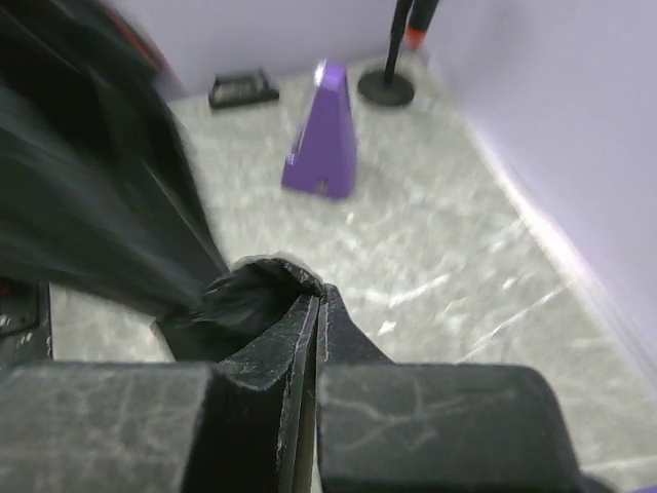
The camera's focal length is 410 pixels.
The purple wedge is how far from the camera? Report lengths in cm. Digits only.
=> 53.6
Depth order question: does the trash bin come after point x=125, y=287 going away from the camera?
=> No trash bin visible
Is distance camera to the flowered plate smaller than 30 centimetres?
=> Not in the image
